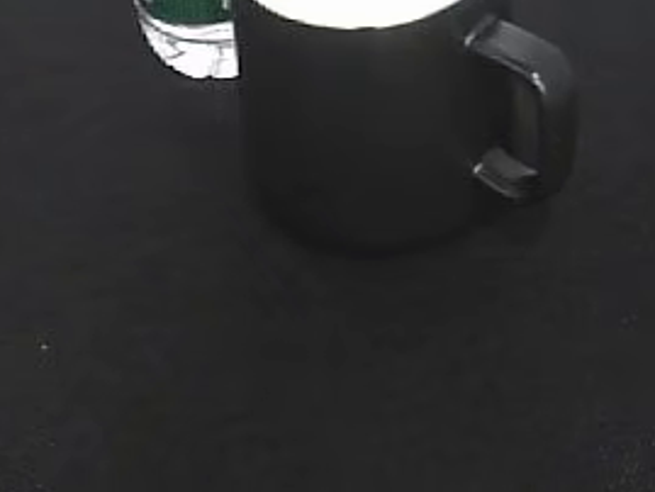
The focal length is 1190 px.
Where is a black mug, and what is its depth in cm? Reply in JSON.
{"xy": [371, 57], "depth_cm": 34.1}
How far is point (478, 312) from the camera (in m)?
0.37
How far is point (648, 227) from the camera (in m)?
0.39
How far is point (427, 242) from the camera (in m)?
0.39
